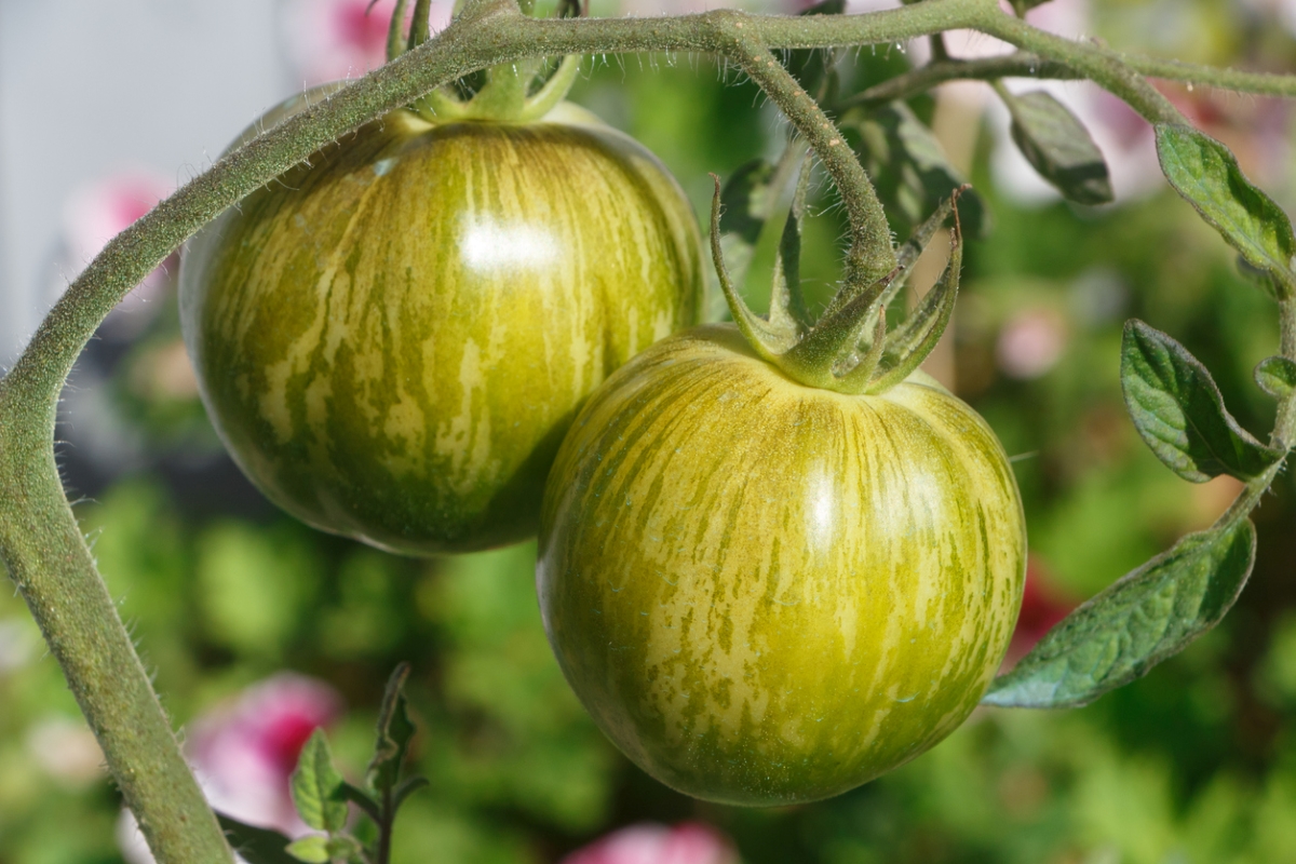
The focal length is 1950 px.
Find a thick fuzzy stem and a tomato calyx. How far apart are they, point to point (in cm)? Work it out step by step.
Thick fuzzy stem: pixel (831, 156), depth ≈ 19.6 cm
Tomato calyx: pixel (849, 315), depth ≈ 19.7 cm
Gap across the image ≈ 1.6 cm
Depth gap = 19.7 - 19.6 = 0.1 cm
Total distance = √(gap across the image² + depth gap²) = √(1.6² + 0.1²) = 1.6 cm
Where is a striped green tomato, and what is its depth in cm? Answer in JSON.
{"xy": [433, 318], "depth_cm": 21.3}
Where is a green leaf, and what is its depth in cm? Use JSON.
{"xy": [1134, 623], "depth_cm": 20.7}
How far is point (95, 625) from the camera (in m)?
0.210
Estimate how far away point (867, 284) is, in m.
0.199
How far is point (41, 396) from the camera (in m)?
0.204
